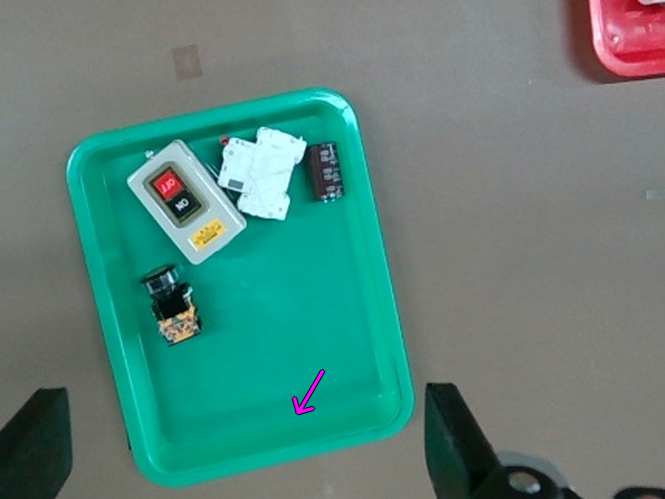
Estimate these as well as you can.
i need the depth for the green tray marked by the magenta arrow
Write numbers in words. Fifty-seven centimetres.
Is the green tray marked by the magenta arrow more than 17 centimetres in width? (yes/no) Yes.
